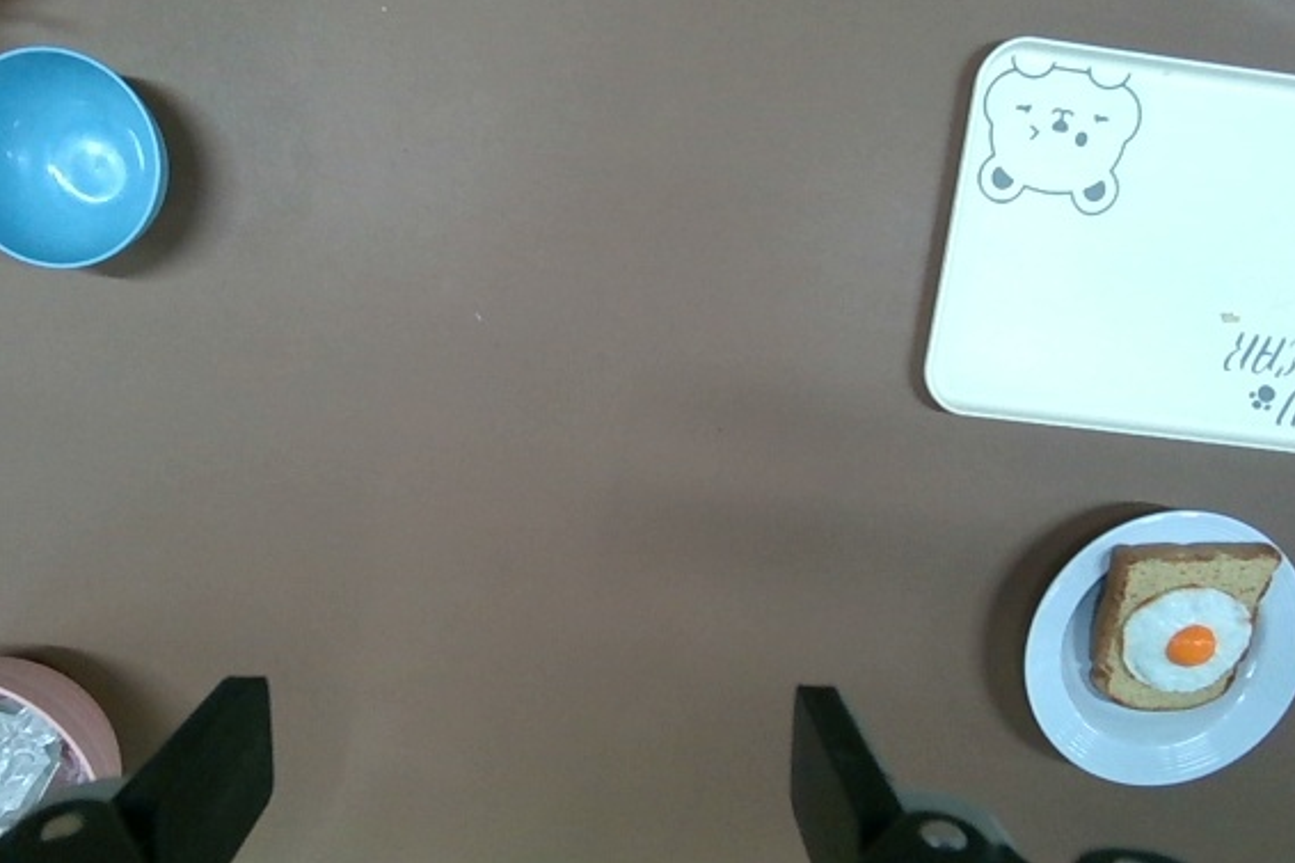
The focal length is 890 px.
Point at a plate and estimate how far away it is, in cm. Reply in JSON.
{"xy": [1115, 742], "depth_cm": 68.1}
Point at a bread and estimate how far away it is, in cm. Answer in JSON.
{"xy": [1236, 571], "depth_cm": 63.3}
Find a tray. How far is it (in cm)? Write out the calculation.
Pixel: (1129, 280)
Edges: (1117, 432), (1159, 56)
Span in pixels = sqrt((1159 - 1117)^2 + (432 - 56)^2) = 378 px
Physical span: about 27.0 cm
Depth = focal length * physical span / span in pixels = 890 * 27.0 / 378 = 63.6 cm
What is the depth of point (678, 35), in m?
0.61
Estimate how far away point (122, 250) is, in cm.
56.3
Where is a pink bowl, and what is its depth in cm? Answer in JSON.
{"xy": [12, 676], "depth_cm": 59.9}
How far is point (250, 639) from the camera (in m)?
0.66
